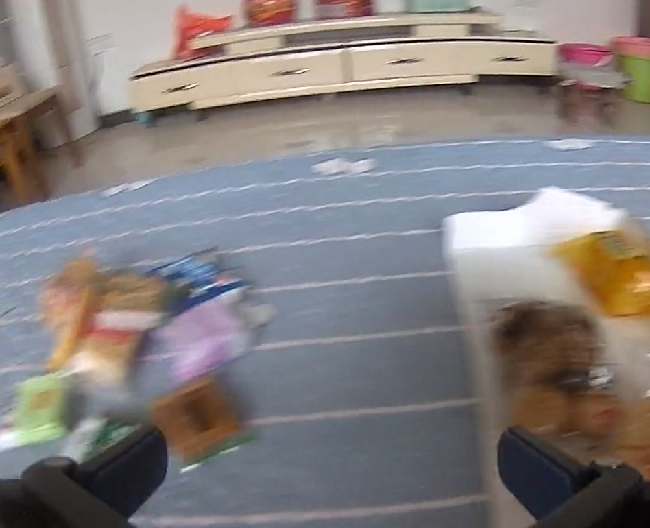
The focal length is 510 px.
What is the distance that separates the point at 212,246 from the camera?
1.479 feet

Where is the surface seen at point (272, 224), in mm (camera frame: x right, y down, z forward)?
(-48, -36, 473)

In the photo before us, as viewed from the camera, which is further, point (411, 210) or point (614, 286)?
point (411, 210)

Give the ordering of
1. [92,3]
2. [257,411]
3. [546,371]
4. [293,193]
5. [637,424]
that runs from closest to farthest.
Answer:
1. [637,424]
2. [546,371]
3. [257,411]
4. [293,193]
5. [92,3]

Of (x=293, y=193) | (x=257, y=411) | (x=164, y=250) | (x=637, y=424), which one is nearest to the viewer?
(x=637, y=424)

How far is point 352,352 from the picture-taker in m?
0.321

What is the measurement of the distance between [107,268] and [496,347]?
343 millimetres

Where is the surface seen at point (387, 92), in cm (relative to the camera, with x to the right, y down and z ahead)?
(31.0, -87.5, 252.3)

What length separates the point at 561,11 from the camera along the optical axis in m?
2.351

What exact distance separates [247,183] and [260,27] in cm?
205.8

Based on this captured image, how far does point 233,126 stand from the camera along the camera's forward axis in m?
2.329

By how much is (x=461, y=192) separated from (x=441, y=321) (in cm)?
19.9

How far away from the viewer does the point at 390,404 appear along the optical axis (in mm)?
282

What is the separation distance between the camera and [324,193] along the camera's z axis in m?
0.514

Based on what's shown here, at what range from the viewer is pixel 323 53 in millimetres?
2293

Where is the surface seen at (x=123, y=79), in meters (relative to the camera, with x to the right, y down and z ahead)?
(-1.101, -1.030, 2.559)

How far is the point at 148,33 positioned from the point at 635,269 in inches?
107.02

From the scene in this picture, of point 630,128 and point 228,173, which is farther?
point 630,128

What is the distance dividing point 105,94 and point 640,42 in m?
2.900

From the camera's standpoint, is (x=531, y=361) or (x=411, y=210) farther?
(x=411, y=210)

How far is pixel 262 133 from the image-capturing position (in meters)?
2.201

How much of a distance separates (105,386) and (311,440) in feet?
0.478

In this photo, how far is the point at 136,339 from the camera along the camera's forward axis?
0.330 m
